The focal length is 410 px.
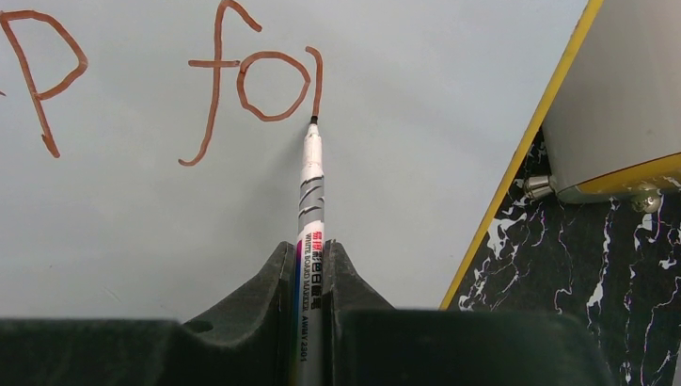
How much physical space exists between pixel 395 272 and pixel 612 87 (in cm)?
19.4

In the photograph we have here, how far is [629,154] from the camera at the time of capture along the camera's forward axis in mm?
269

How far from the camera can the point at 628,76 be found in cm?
27.0

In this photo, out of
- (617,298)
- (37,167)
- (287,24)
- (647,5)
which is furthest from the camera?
(617,298)

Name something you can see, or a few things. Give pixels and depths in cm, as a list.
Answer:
- marker (311, 184): 15.9 cm

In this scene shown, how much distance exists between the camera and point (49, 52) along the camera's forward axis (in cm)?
15.7

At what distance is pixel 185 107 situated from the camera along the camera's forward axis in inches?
7.03

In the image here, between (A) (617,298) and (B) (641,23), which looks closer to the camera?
(B) (641,23)

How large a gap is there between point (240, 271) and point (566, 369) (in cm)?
24.0

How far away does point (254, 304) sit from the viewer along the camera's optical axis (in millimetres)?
85

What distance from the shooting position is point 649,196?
0.37 meters

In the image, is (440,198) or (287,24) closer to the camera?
(287,24)

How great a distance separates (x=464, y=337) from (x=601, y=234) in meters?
0.48

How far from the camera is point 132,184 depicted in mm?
200

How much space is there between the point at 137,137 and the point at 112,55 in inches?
1.50

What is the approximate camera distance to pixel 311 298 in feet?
0.39

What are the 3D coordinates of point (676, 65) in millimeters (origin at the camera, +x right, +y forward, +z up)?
(198, 244, 75)

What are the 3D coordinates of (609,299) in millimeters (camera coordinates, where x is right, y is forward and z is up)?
(275, 416, -109)
